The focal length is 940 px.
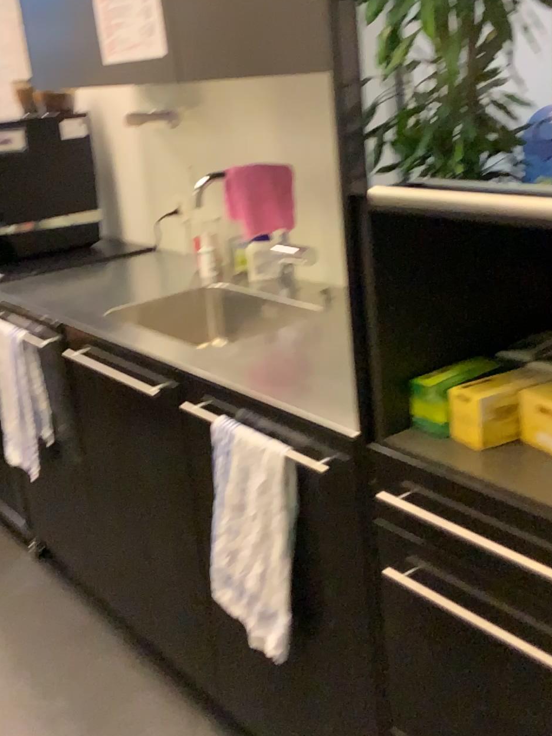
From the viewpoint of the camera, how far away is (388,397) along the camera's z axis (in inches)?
55.9

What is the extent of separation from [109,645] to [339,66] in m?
1.64

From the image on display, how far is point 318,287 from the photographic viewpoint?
7.61ft

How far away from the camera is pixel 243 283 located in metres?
2.56

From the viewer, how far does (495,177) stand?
43.4 inches

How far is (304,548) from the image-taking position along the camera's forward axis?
5.63 ft

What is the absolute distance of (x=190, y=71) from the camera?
202 cm

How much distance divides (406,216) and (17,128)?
6.49 feet

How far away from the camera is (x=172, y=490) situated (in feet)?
6.93

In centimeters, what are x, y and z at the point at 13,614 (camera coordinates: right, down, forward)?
(-74, 69, 271)

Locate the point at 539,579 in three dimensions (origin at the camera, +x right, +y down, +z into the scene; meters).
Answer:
(0.35, 0.28, 1.26)

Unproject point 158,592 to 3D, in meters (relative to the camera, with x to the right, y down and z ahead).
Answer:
(-0.29, 0.55, 2.35)

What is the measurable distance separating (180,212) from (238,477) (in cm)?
144

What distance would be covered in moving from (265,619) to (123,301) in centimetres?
97

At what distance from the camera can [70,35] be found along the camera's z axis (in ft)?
8.03

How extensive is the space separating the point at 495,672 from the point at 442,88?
822 mm

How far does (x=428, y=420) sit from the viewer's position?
1403 mm

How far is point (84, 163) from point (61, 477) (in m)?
1.03
